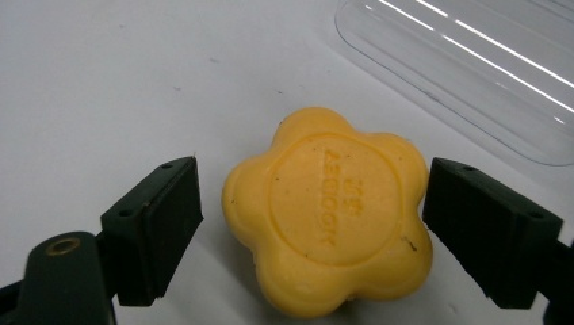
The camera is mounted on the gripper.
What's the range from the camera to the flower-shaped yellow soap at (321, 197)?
Roughly 8.2 cm.
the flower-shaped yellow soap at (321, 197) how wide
Roughly 5.8 cm.
